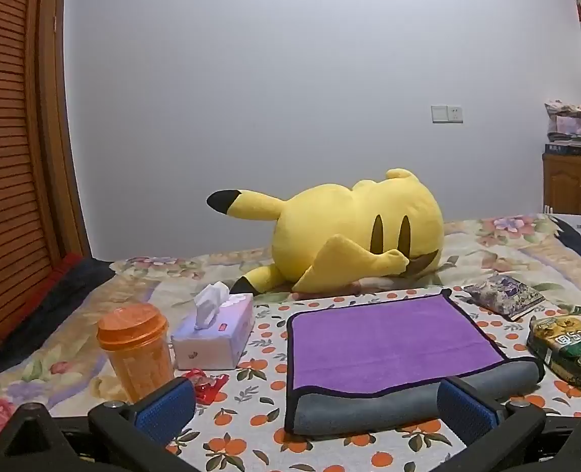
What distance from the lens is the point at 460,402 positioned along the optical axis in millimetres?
106

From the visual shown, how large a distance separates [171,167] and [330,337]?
154.3 centimetres

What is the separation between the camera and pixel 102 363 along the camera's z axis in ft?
1.844

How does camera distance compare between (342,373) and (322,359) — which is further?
(322,359)

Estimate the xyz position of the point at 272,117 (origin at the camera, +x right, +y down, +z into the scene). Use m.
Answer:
(-0.096, -0.586, 1.793)

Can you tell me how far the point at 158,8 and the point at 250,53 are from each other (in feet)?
1.962

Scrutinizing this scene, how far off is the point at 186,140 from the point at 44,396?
1.560 meters

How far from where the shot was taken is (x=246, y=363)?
1.706 ft

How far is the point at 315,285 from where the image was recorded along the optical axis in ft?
2.484

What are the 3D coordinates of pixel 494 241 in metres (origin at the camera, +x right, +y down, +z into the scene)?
(0.600, 0.000, 1.002)

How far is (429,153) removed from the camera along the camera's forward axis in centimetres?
180.9

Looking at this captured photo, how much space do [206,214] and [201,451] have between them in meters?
1.629

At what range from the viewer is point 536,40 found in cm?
162.2

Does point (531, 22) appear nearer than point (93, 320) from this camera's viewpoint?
No

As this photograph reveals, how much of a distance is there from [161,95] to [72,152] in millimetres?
599

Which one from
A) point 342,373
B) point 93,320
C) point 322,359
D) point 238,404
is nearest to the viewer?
point 238,404

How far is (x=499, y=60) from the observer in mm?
1675

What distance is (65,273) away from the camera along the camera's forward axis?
85.7 cm

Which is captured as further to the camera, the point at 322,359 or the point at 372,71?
the point at 372,71

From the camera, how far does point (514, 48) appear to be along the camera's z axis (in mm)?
1650

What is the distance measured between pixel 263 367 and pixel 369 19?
5.904 ft

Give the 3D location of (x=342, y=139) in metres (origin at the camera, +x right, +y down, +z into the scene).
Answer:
(0.247, -0.481, 1.812)

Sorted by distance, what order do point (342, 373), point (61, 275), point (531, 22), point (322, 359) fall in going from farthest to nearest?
point (531, 22)
point (61, 275)
point (322, 359)
point (342, 373)
